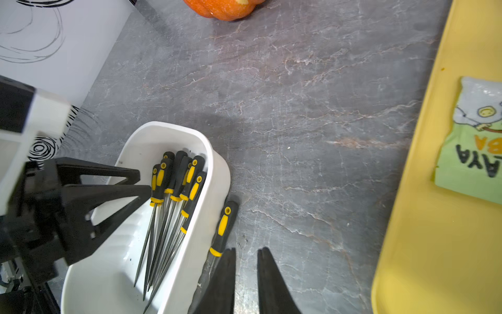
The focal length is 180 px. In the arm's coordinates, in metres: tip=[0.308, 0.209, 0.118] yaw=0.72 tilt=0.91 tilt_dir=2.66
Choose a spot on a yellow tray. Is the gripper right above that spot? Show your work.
Yellow tray: at (434, 245)
Spot straight below the gripper: (289, 243)
Offset right in the picture ≈ 0.117 m
Offset up in the picture ≈ 0.002 m
Picture right, in the arm's axes = (cos(yaw), sin(yaw)) = (cos(0.72), sin(0.72)) = (0.752, 0.659)
Picture up, in the arm's axes = (-sin(yaw), cos(yaw)) = (-0.659, 0.752)
Move = offset right × picture right + offset up × picture up = 0.117 × (0.752, 0.659) + 0.002 × (-0.659, 0.752) = (0.087, 0.079) m
Target = tip + move = (0.308, 0.209) + (0.087, 0.079) = (0.395, 0.288) m
Length of the move = √(0.087² + 0.079²) = 0.118 m
Lined up (within 0.02 m)? 0.118 ≥ 0.02, so no
